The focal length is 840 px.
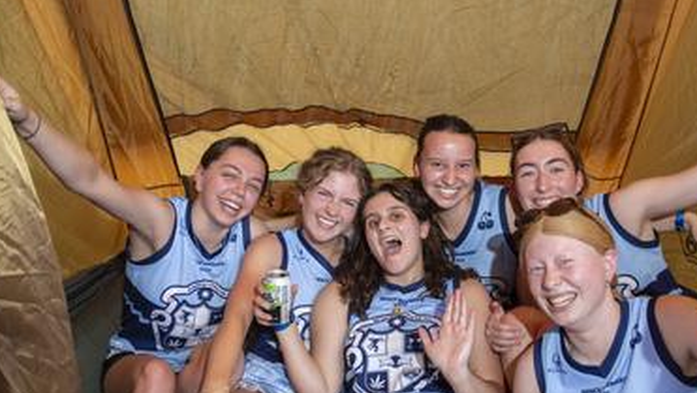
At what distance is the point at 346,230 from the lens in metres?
2.36

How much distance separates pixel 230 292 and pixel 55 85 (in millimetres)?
1053

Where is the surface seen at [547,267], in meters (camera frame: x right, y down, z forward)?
(0.38, 0.14, 1.60)

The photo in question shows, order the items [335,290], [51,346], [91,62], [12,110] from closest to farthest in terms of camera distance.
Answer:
[51,346], [12,110], [335,290], [91,62]

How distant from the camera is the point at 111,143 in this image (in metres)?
3.14

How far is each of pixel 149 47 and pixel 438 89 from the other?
107cm

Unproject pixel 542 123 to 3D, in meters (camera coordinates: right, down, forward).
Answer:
(0.74, -0.28, 3.20)

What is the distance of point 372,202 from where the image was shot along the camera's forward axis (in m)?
2.20

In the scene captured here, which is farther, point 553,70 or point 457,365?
point 553,70

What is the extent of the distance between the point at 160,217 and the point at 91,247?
2.41ft

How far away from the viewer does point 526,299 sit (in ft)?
8.28

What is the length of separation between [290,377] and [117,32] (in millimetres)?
1500

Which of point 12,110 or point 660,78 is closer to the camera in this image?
point 12,110

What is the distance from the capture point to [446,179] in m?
2.44

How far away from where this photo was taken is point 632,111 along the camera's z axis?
123 inches

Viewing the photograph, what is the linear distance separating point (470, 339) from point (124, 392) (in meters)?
0.98

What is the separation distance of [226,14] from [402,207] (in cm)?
122

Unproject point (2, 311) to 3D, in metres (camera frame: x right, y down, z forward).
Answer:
(-0.56, 0.18, 1.38)

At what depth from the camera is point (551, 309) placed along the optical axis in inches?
63.3

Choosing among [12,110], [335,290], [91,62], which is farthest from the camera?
[91,62]

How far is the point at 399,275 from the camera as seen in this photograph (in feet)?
7.27

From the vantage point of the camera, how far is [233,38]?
305cm
